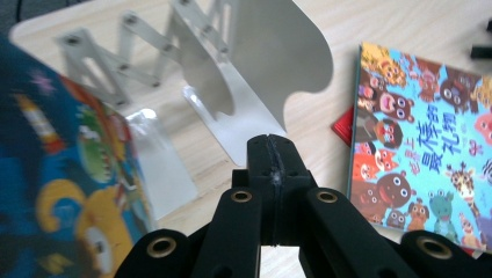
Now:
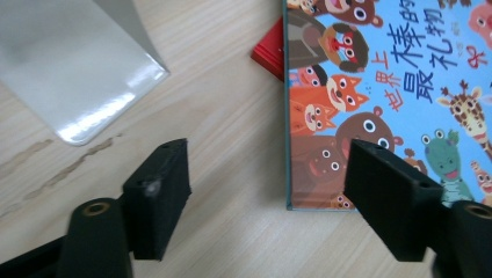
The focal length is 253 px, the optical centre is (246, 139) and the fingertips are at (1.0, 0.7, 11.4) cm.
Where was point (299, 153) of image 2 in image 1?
[355, 189]
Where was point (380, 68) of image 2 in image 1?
[408, 148]
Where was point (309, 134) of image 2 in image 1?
[362, 180]
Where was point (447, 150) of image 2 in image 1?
[444, 203]
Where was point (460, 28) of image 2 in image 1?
[467, 128]
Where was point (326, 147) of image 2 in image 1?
[370, 189]
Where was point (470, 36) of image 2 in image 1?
[474, 134]
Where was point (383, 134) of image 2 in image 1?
[404, 187]
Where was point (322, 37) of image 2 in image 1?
[375, 126]
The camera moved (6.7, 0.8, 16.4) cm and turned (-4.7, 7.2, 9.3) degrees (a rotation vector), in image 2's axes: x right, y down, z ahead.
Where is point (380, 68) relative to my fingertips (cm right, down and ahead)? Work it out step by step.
Same point in image 1: (408, 148)
Lens distortion: small
Corrected for the turn = (408, 148) rotated by (4.7, -7.2, -9.3) degrees = (365, 105)
Parallax in y = 105 - 68 = 37 px
Pixels from centre = 105 - 139 = -34 px
Depth = (focal length * move down - pixels from centre * move ahead) / parallax = (253 * 0.8 - (-34) * 16.4) / 37 = (202.4 - (-557.6)) / 37 = 760 / 37 = 20.5 cm
Right of the camera = (x - centre x) * depth / focal length = (380 - 246) * 20.5 / 253 = 10.9 cm
Down from the camera = (y - centre y) * depth / focal length = (68 - 139) * 20.5 / 253 = -5.8 cm
Offset = (right, down, depth) - fingertips = (10.9, -5.8, 20.5) - (1.0, 0.7, 11.4) = (9.9, -6.5, 9.1) cm
If I closed now, would that point be between the fingertips? no
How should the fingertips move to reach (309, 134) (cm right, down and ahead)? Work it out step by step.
Same point in image 1: (362, 180)
Lens distortion: small, but the shift is too small to rely on once the turn is undone
Depth by eye ≈ 16.9 cm
Right of the camera = (x - centre x) * depth / focal length = (309 - 246) * 16.9 / 253 = 4.2 cm
Down from the camera = (y - centre y) * depth / focal length = (134 - 139) * 16.9 / 253 = -0.3 cm
Offset = (right, down, depth) - fingertips = (4.2, -0.3, 16.9) - (1.0, 0.7, 11.4) = (3.2, -1.0, 5.5) cm
If I closed now, would that point be between the fingertips? no
